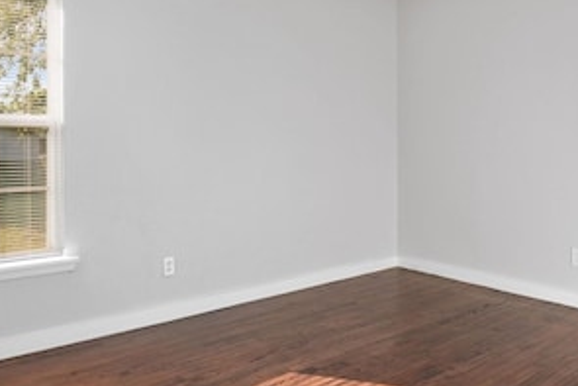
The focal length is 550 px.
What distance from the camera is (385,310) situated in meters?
4.01

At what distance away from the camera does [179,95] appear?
12.8 feet

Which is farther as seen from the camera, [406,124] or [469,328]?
[406,124]

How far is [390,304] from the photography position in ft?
13.6

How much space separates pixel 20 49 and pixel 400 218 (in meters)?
3.47

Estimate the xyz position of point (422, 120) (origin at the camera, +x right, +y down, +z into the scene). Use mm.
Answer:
(1260, -686, 5004)

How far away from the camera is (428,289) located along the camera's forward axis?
452 cm

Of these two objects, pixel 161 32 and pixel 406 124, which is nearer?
pixel 161 32

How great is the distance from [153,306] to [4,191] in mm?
1186

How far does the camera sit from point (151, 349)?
3426 millimetres

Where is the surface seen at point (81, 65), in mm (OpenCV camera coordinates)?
(-1259, -799, 3496)

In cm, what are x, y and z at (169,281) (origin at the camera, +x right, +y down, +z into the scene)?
(-80, 59, 396)

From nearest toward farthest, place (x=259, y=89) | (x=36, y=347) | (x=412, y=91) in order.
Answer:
1. (x=36, y=347)
2. (x=259, y=89)
3. (x=412, y=91)

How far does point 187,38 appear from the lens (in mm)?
3893

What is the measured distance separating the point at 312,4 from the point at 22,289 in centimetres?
298

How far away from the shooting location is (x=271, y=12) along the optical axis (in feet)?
14.2

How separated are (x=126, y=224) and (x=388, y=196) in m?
2.52

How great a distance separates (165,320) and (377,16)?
10.5 ft

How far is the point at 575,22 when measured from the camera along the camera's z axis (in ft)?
12.3

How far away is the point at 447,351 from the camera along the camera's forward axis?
3.20m

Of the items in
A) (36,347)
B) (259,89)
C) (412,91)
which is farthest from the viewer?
(412,91)

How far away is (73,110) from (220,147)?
1.04 meters

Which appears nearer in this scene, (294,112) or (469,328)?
(469,328)
